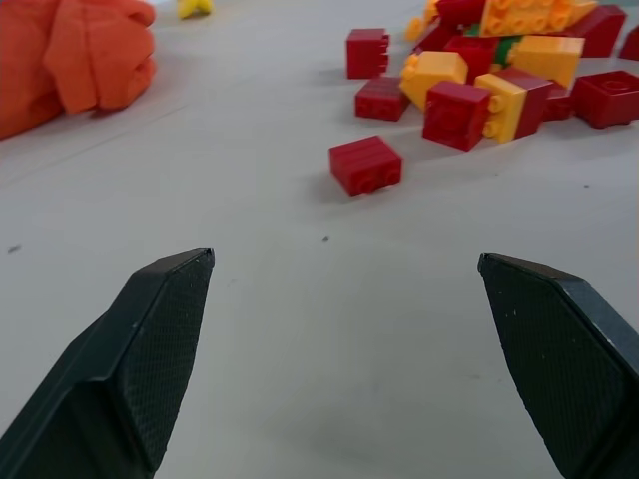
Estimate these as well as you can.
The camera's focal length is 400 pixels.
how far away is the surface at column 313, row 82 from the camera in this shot About 33.0 centimetres.
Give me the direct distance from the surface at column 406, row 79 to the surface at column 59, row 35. About 25.0 centimetres.
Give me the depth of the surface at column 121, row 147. About 28.1 centimetres.
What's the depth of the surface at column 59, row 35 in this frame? About 28.1 centimetres.
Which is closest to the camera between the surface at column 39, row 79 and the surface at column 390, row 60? The surface at column 39, row 79.
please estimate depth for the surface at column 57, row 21 About 28.0 centimetres.
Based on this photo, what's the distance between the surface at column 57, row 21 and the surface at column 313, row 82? About 19.1 centimetres.
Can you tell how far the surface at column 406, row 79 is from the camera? About 25.0 centimetres.
